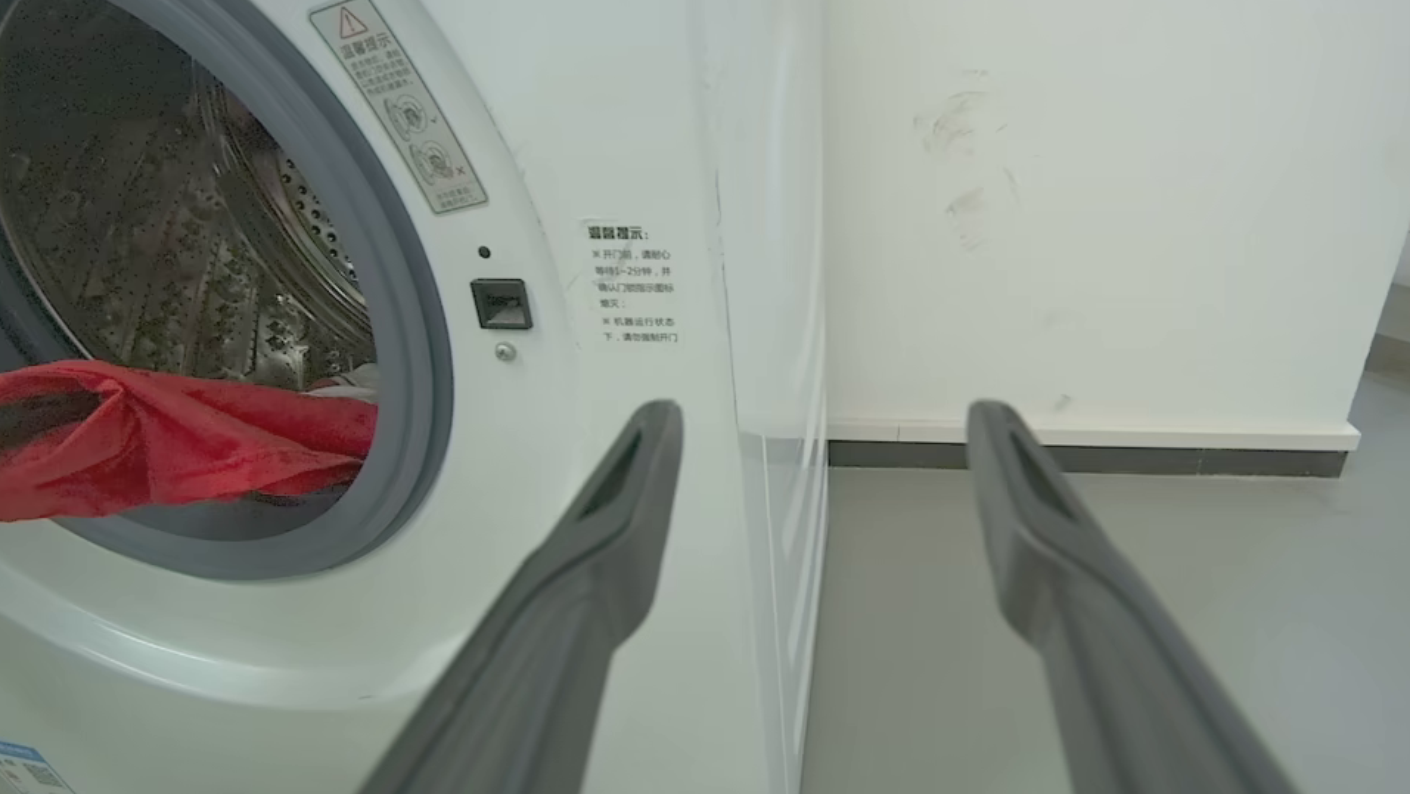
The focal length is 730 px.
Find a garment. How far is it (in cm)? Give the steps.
Location: (186, 437)
Edges: (164, 373), (170, 502)
Size in pixels = √((170 - 164)² + (502 - 373)²) = 129 px
Physical size ≈ 6.8 cm
Distance = focal length × physical size / size in pixels = 730 × 6.8 / 129 = 38.5 cm
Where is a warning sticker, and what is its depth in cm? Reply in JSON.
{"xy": [356, 31], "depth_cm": 26.3}
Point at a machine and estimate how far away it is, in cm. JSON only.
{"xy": [350, 120], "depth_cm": 28.3}
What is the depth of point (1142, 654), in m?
0.073
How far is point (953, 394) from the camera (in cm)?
96.9
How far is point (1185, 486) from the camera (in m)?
0.977
